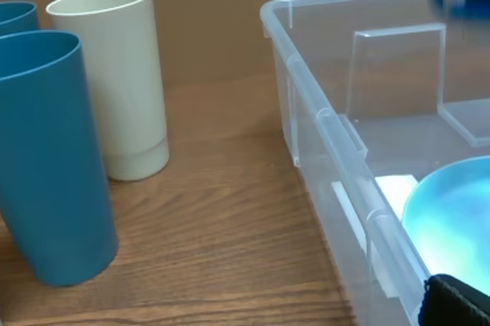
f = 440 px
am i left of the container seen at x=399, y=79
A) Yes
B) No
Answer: A)
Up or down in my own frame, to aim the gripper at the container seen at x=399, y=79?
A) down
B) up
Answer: A)
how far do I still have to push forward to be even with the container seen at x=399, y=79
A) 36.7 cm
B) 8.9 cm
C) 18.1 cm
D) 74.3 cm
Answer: A)
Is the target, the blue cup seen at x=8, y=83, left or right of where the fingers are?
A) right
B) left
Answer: B)
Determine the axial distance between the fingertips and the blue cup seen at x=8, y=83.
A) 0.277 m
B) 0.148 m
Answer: B)
